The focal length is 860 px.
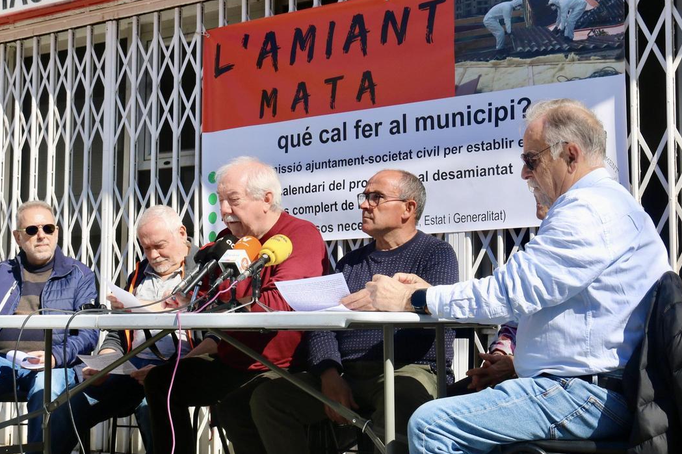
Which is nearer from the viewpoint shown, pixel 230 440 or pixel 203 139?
pixel 230 440

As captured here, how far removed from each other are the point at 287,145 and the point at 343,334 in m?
1.62

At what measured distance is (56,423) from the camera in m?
3.44

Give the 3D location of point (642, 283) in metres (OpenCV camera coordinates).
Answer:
(0.75, 0.14, 2.13)

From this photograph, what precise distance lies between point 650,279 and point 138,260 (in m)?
3.47

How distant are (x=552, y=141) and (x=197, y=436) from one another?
318cm

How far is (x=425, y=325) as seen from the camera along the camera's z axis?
2620 millimetres

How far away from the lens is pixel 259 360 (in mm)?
2667

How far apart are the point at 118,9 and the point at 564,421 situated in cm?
405

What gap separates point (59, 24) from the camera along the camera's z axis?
5355 mm

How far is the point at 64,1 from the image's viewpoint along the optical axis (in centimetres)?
520

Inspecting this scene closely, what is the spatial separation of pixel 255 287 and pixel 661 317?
47.4 inches

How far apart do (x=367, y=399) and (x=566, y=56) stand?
186 centimetres

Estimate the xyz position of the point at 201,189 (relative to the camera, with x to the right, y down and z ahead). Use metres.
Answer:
(-0.77, -0.21, 4.73)

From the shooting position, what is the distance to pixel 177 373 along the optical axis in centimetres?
329

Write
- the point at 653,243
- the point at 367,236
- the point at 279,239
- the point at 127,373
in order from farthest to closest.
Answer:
the point at 367,236 > the point at 127,373 > the point at 279,239 > the point at 653,243

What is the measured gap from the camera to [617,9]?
12.3 ft

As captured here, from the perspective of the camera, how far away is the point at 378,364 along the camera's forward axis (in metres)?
3.00

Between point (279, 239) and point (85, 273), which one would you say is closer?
point (279, 239)

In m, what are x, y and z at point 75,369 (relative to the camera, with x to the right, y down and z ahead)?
(-1.19, 0.64, 3.82)

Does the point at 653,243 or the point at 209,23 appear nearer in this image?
the point at 653,243

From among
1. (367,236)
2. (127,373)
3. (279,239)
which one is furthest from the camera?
(367,236)

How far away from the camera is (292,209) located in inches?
176
